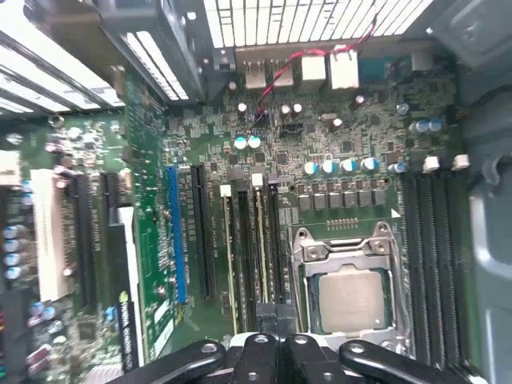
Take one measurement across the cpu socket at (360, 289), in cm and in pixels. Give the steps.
Physical size: about 7.5 cm
Endpoints: (294, 295), (403, 286)
Size in the image = sqrt((403 - 294)^2 + (295 - 286)^2) = 109 px
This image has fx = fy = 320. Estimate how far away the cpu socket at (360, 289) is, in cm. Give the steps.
Depth = focal length * physical size / size in the image = 320 * 7.5 / 109 = 22.0 cm
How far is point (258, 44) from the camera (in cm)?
18.4
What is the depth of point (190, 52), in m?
0.16
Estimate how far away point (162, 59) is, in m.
0.15
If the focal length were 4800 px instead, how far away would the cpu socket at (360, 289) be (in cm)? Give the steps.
Depth = focal length * physical size / size in the image = 4800 * 7.5 / 109 = 330.3 cm
